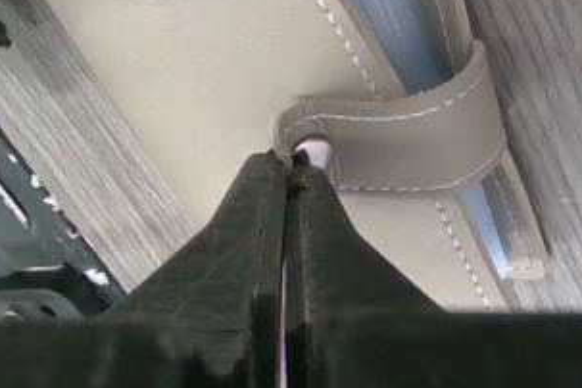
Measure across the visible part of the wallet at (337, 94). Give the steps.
Physical size ~ 7.0 cm
Endpoints: (150, 157), (480, 47)
Apparent size = sqrt((480 - 150)**2 + (157 - 47)**2) = 348 px
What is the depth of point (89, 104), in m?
0.21
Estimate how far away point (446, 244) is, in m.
0.15
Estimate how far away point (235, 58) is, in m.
0.14
